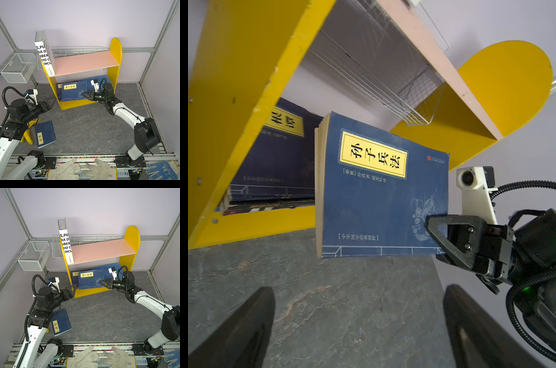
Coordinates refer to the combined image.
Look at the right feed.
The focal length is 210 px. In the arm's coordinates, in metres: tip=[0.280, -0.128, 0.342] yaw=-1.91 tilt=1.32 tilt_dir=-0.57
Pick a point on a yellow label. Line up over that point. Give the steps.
Yellow label: pixel (374, 154)
Going straight down, the gripper lands at: (189, 364)
Offset right in the image ≈ 0.047 m
Offset up in the image ≈ 0.150 m
Image right, in the arm's axes = (cos(yaw), sin(yaw)) = (cos(-1.91), sin(-1.91)) = (-0.333, -0.943)
Image up, in the arm's axes = (-sin(yaw), cos(yaw)) = (0.943, -0.333)
Move = offset right × image right + offset up × image up = 0.047 × (-0.333, -0.943) + 0.150 × (0.943, -0.333) = (0.126, -0.094) m
New position = tip + move = (0.280, -0.128) + (0.126, -0.094) = (0.406, -0.222) m
Distance to move = √(0.126² + (-0.094)²) = 0.157 m
Lined up already (within 0.02 m)? 0.157 ≥ 0.02, so no
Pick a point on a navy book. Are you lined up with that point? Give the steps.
Navy book: pixel (379, 206)
Going straight down, the gripper lands at: (189, 364)
Offset right in the image ≈ 0.075 m
Offset up in the image ≈ 0.109 m
Image right, in the arm's axes = (cos(yaw), sin(yaw)) = (cos(-1.91), sin(-1.91)) = (-0.333, -0.943)
Image up, in the arm's axes = (-sin(yaw), cos(yaw)) = (0.943, -0.333)
Move = offset right × image right + offset up × image up = 0.075 × (-0.333, -0.943) + 0.109 × (0.943, -0.333) = (0.078, -0.107) m
New position = tip + move = (0.280, -0.128) + (0.078, -0.107) = (0.358, -0.235) m
Distance to move = √(0.078² + (-0.107)²) = 0.132 m
Lined up (within 0.02 m)? 0.132 ≥ 0.02, so no
